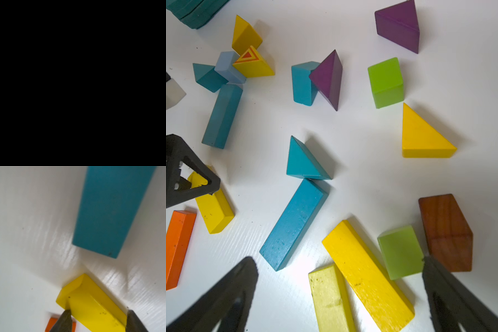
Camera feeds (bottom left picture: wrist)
How far from the camera would you say the short yellow bar near (88, 294) is? Answer: Looks like 3.4 in.
What two moves in the plane at right angles to the fingers would put the TCP in line with the short yellow bar near (88, 294)? Answer: 0.3 in to the left and 0.9 in up in the gripper's own frame.
